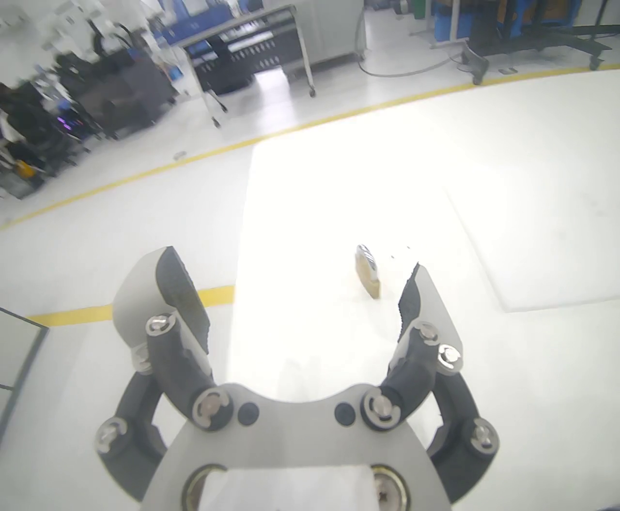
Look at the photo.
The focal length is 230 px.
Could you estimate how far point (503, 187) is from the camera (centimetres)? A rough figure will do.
29 cm
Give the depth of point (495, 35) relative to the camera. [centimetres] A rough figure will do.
157 cm
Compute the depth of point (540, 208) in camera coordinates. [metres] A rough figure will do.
0.26 m
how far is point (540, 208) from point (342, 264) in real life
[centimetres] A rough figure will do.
25 cm
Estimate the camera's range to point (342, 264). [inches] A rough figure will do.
11 in
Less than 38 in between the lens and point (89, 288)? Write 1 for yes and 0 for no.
0
